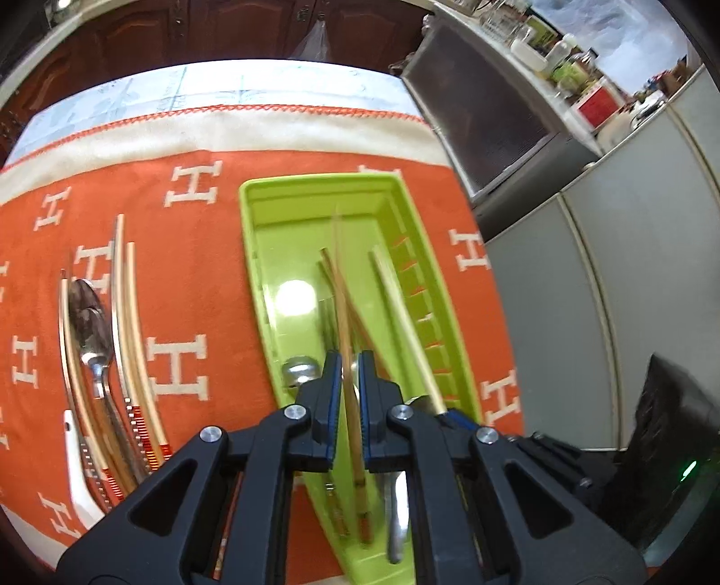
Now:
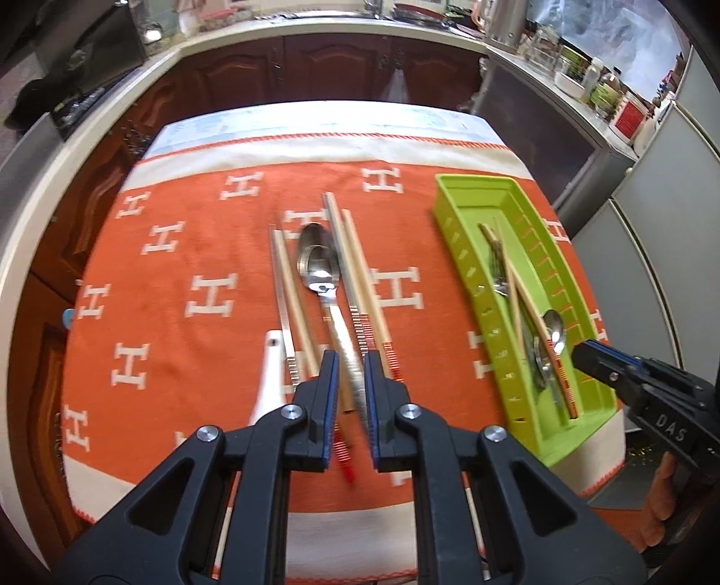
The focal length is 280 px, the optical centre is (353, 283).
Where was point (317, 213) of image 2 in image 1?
[104, 249]
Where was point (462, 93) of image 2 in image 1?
[398, 52]
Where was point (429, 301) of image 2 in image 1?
[217, 389]
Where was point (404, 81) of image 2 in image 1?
[325, 35]
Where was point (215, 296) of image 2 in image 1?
[27, 362]
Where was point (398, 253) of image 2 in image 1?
[185, 312]
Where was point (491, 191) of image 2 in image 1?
[353, 195]
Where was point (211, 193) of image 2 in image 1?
[30, 221]
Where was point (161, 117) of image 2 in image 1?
[48, 96]
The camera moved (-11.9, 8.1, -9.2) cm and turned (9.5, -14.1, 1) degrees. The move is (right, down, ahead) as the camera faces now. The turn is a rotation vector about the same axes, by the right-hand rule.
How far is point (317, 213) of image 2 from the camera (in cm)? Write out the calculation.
In image 1: (104, 249)
Lens distortion: too large to triangulate
Depth ≈ 29.4 cm
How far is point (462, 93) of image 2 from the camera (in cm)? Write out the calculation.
In image 1: (398, 52)
Lens distortion: too large to triangulate
Depth ≈ 85.4 cm
